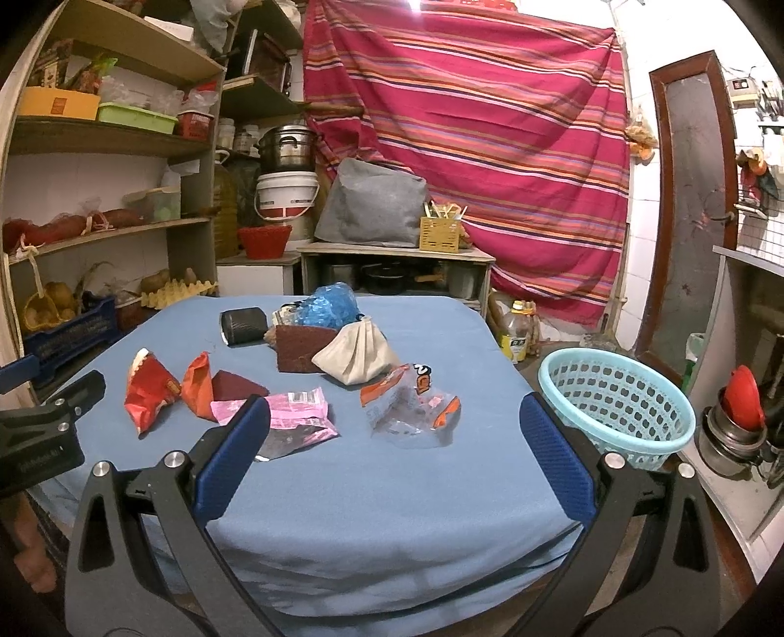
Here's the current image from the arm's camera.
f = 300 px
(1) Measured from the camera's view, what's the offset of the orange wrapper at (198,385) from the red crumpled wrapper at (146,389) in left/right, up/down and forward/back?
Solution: 5.2 cm to the right, 0.3 cm up, 4.0 cm forward
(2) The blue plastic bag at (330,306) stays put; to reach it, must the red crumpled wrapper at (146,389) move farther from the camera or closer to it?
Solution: Farther
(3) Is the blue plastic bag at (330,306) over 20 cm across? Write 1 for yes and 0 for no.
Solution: 0
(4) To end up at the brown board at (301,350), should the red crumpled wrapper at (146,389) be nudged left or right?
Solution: Right
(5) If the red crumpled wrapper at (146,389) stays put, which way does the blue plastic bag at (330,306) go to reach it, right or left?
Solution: Left
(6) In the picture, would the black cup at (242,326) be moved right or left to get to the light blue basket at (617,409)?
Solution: Right
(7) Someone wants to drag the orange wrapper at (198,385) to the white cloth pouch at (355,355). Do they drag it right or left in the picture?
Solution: Right
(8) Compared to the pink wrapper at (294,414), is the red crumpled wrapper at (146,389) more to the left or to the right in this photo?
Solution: Left
